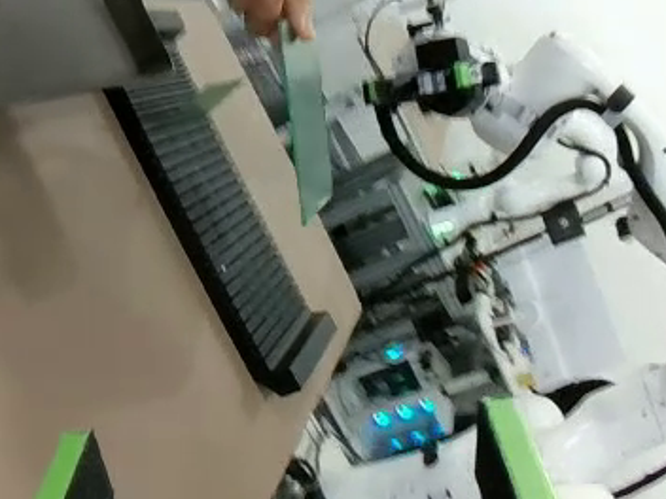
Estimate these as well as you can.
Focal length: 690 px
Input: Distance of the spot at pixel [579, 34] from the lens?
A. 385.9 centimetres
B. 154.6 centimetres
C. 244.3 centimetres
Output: A
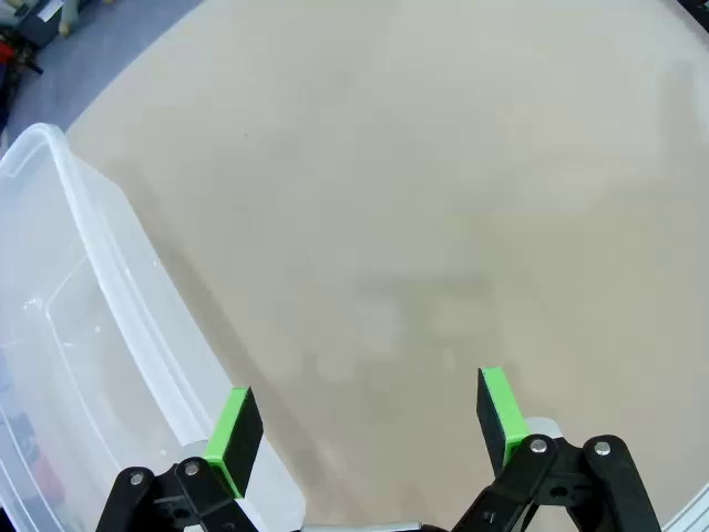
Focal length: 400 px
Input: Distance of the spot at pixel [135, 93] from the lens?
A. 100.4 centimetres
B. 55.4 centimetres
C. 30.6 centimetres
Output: C
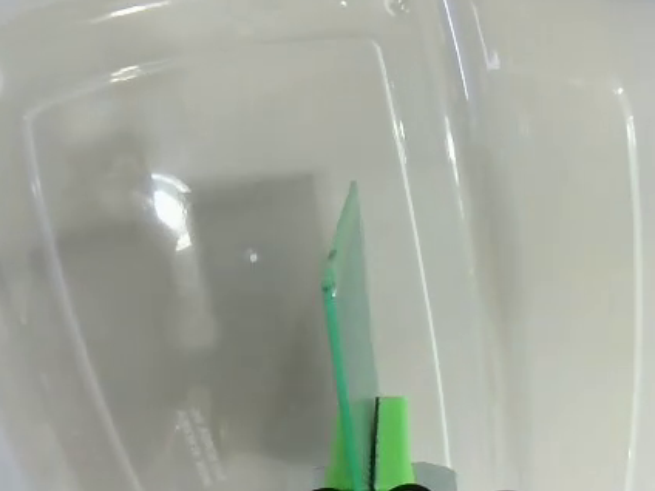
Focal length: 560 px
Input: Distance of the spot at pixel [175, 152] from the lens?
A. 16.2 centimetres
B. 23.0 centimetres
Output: A
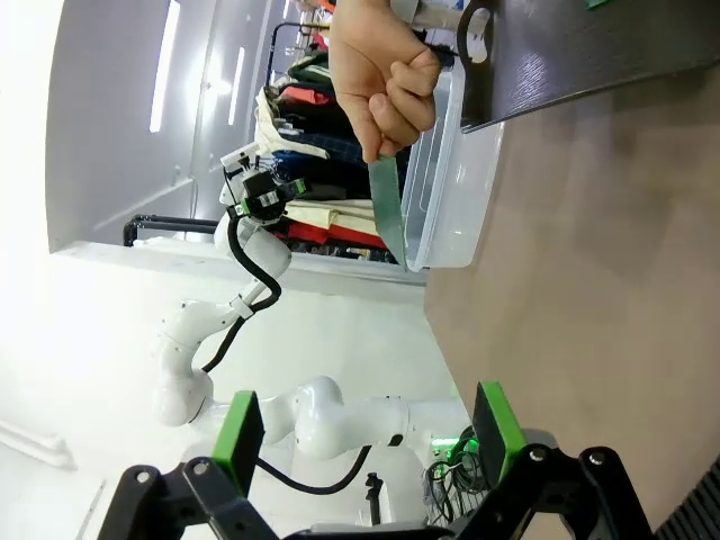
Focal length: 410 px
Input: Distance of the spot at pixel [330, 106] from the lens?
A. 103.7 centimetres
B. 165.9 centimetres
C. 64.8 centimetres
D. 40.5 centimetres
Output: B
